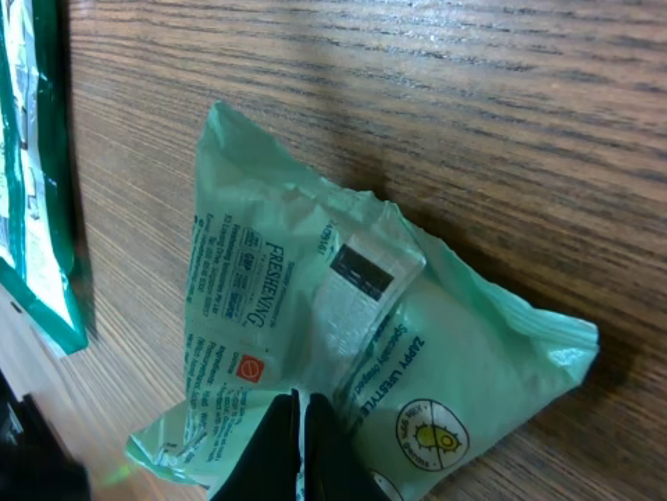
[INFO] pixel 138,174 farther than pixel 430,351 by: 4.0 inches
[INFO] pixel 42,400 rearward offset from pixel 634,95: 13.1 inches
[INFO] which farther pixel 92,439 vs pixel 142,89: pixel 92,439
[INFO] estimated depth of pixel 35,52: 7.5 inches
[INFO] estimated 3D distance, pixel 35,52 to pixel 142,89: 3.0 inches
